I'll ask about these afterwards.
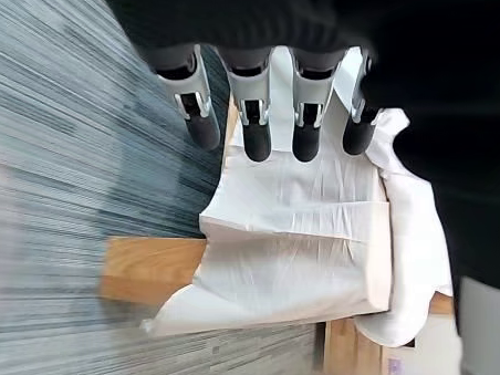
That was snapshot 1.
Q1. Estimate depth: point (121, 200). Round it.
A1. Estimated at 75 centimeters.

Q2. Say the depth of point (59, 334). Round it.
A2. I'd say 63 centimeters.

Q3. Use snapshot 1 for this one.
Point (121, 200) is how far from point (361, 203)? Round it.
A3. My estimate is 49 centimeters.

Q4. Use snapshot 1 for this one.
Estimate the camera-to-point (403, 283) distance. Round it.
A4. Around 57 centimeters.

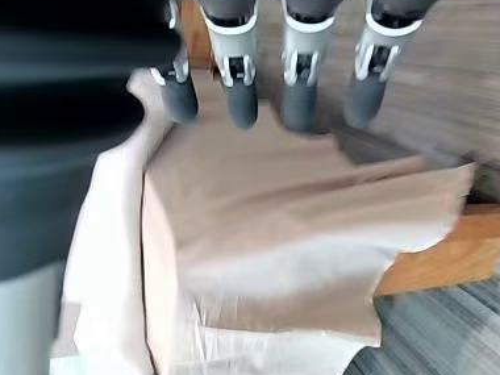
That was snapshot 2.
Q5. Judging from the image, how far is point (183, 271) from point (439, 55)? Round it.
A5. Roughly 61 centimeters.

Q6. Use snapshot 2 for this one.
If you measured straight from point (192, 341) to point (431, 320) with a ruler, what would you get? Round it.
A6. My estimate is 51 centimeters.

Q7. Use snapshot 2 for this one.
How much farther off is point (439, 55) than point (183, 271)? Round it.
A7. by 25 centimeters

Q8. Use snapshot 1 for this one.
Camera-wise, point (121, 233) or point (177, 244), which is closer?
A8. Pretty sure it's point (177, 244).

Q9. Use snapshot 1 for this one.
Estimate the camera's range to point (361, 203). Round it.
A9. It's roughly 51 centimeters from the lens.

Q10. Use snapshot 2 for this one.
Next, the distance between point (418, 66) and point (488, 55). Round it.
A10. Straight line: 14 centimeters.

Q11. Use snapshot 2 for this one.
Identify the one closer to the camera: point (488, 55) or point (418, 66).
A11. Looks like point (488, 55).

